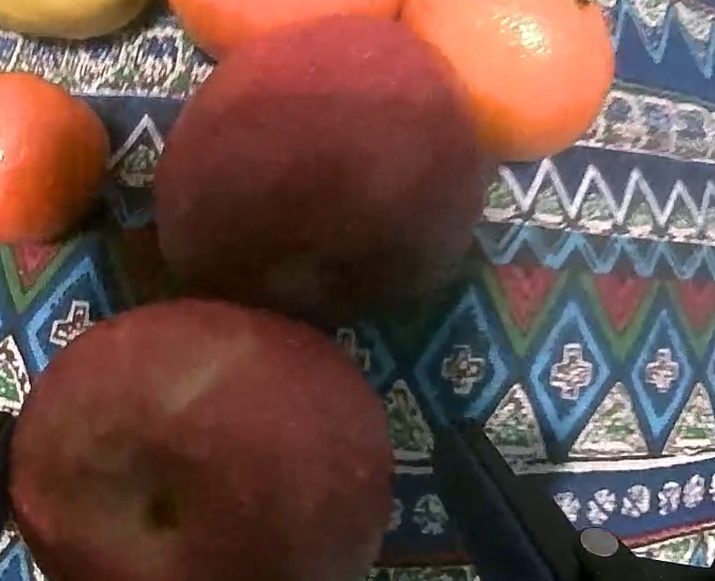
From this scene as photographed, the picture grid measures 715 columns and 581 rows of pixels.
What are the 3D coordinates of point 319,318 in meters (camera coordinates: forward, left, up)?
(0.116, 0.008, -0.006)

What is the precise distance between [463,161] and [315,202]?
2.9cm

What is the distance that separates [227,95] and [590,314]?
0.407 ft

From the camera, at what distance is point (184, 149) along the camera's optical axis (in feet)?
0.35

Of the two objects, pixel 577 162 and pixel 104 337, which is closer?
pixel 104 337

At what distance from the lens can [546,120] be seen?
131mm

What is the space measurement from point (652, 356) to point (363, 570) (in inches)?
4.82

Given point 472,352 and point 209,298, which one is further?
point 472,352

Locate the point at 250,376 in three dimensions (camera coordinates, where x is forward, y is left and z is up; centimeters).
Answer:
(8.4, 1.6, -1.3)

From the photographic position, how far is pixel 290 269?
0.10m

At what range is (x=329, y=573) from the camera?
0.276 feet

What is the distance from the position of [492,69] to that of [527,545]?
10.1 centimetres

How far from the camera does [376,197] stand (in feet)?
0.32

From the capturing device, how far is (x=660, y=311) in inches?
6.63

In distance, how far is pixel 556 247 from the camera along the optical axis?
0.17 metres

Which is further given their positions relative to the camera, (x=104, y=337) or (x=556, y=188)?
(x=556, y=188)

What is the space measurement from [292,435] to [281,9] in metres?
0.10

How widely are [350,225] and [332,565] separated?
5.8 centimetres

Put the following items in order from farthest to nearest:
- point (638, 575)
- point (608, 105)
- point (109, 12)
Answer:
point (608, 105) → point (109, 12) → point (638, 575)

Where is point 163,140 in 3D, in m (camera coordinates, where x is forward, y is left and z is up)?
(0.152, 0.055, 0.044)

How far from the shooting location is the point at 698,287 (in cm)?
17.1

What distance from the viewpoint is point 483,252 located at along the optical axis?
163mm

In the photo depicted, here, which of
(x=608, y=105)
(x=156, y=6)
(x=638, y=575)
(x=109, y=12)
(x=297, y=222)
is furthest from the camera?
(x=608, y=105)
